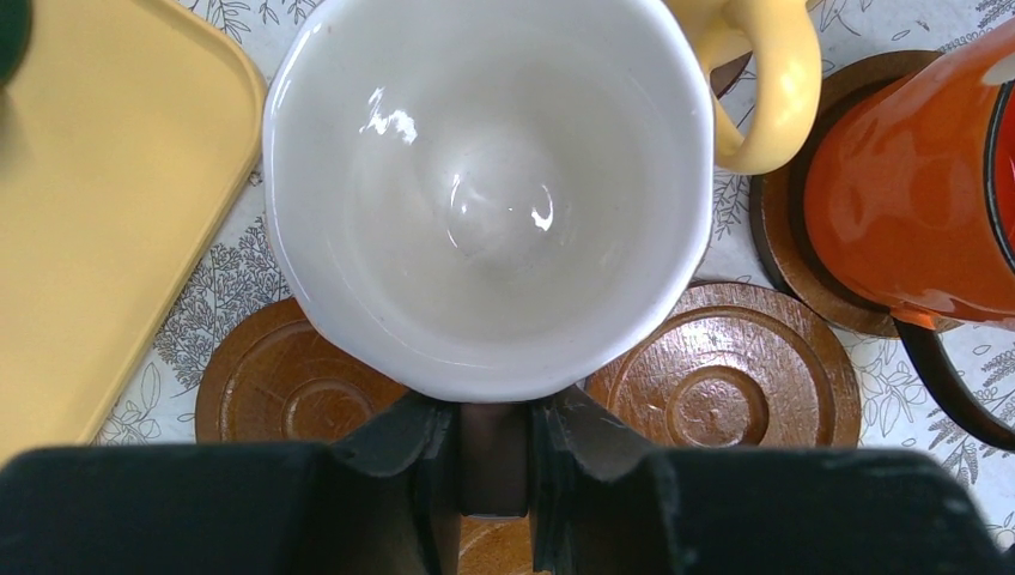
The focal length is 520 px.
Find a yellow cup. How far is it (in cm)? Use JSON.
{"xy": [730, 26], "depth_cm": 11.9}
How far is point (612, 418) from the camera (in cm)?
8.9
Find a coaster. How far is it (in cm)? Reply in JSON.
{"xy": [737, 377], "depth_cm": 20.6}
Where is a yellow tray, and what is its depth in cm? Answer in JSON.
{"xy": [132, 98], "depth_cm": 21.0}
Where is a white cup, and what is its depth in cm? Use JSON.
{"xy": [487, 126], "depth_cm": 10.8}
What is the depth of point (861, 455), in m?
0.033
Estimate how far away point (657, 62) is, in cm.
8.9
